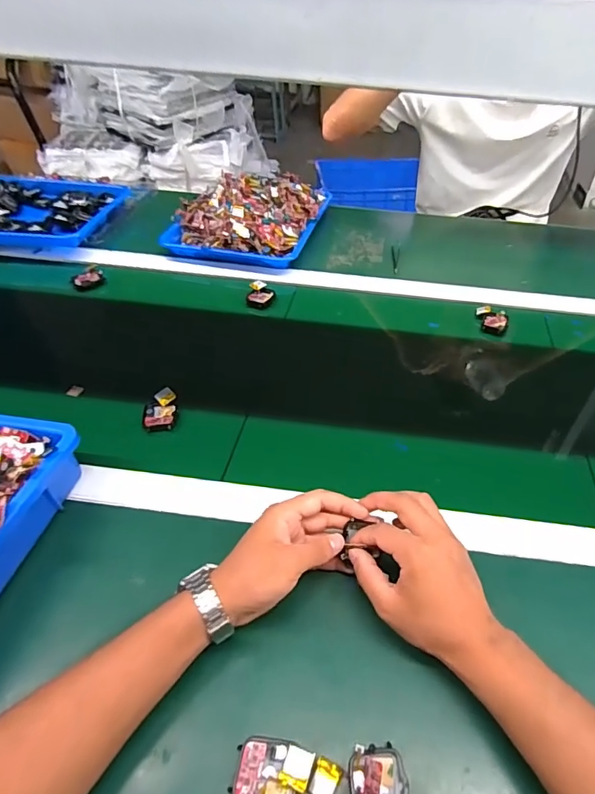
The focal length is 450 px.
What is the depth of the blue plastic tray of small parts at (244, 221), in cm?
87.5
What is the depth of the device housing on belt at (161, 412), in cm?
54.2
